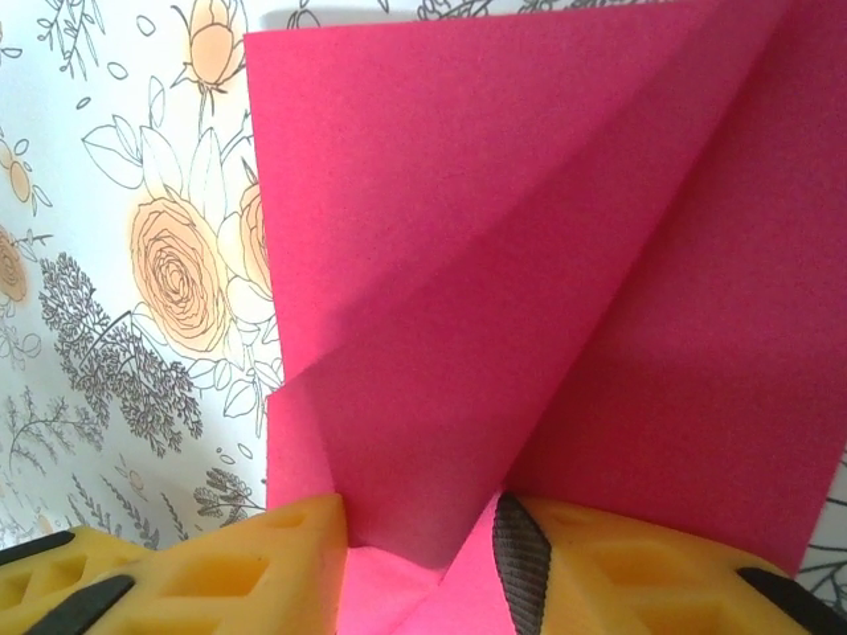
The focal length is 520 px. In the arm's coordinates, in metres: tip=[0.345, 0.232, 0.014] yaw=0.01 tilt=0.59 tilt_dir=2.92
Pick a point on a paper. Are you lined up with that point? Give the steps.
Paper: pixel (556, 265)
Where the gripper would land: (434, 513)
Gap right in the image ≈ 0.019 m
Gap up in the image ≈ 0.047 m
Image right, in the arm's axes = (cos(yaw), sin(yaw)) = (cos(0.01), sin(0.01)) = (1.000, 0.010)
Image up, in the arm's axes = (-sin(yaw), cos(yaw)) = (-0.010, 1.000)
Move = gap right * image right + gap up * image up = 0.019 * (1.000, 0.010) + 0.047 * (-0.010, 1.000) = (0.019, 0.047) m
New position = tip + move = (0.345, 0.232) + (0.019, 0.047) = (0.364, 0.279) m
Distance to move = sqrt(0.019^2 + 0.047^2) = 0.051 m
Lined up (within 0.02 m)? 0.051 >= 0.02, so no
